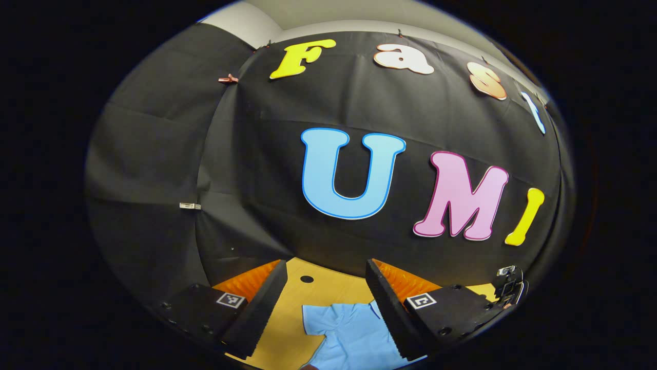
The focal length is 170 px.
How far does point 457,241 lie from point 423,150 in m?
0.389

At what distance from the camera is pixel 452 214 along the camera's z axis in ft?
1.412

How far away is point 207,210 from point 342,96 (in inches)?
30.44

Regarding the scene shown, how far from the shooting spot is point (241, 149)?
633 millimetres

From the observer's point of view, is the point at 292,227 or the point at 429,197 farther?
the point at 292,227

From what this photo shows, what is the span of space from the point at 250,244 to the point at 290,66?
956 mm

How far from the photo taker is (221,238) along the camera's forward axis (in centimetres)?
62.6

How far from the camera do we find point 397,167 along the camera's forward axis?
466mm

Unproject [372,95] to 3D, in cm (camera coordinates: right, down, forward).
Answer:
(13.2, -34.4, 45.4)

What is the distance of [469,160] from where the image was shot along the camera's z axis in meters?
0.386

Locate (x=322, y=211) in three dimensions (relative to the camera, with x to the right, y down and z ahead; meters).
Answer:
(-0.035, 0.089, 0.566)

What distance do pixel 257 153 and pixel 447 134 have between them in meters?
0.695

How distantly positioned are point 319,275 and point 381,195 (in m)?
0.475

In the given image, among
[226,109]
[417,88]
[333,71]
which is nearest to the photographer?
[417,88]

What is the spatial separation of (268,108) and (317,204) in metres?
0.474

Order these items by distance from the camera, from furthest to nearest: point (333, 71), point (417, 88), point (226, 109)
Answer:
1. point (226, 109)
2. point (333, 71)
3. point (417, 88)

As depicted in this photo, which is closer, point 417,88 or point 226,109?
point 417,88

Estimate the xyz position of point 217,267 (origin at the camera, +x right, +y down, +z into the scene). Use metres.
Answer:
(-0.571, 0.446, 0.584)

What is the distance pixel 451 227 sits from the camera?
43.7cm

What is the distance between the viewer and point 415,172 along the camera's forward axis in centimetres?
45.3

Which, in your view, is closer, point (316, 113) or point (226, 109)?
point (316, 113)

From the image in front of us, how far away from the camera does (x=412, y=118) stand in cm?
42.9

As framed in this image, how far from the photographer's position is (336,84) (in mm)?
480
